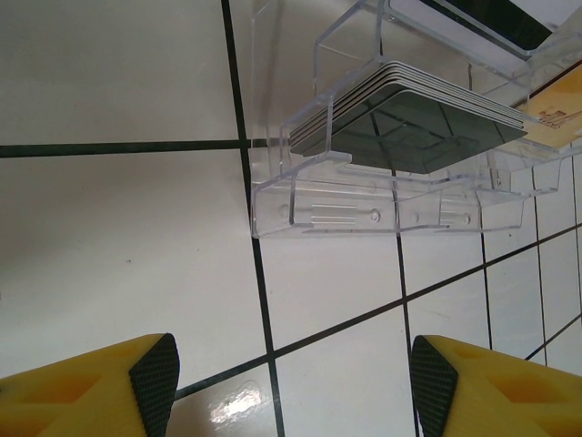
The surface at (412, 262) is farther from the camera than the surface at (101, 269) by 10.0 cm.
The surface at (541, 214) is farther from the camera than the surface at (165, 218) by 20.0 cm.
The camera sees the surface at (471, 136) at a depth of 14.6 cm.
